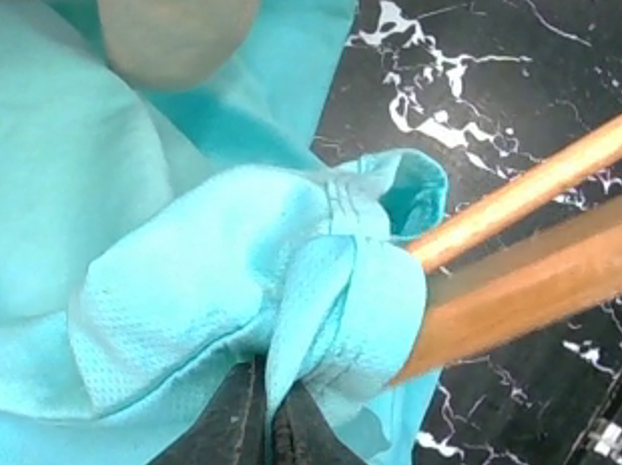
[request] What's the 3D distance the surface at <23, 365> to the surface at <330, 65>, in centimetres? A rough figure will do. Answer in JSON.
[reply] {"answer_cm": 32}
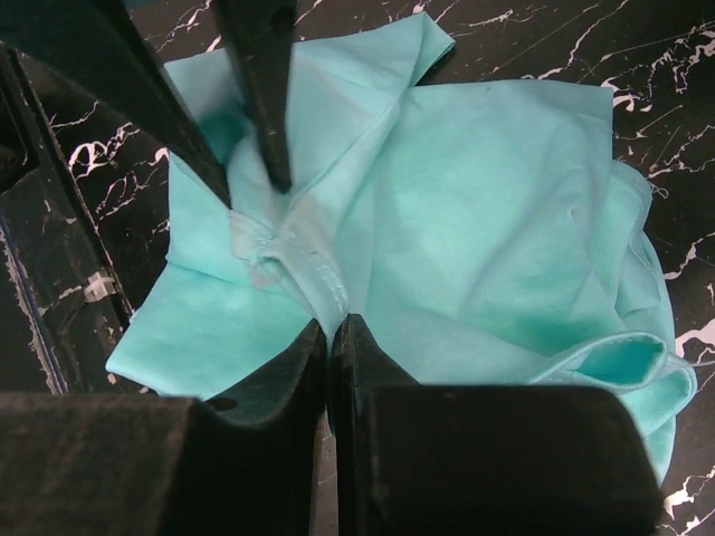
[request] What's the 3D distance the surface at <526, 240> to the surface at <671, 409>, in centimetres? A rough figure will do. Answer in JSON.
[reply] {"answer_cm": 10}
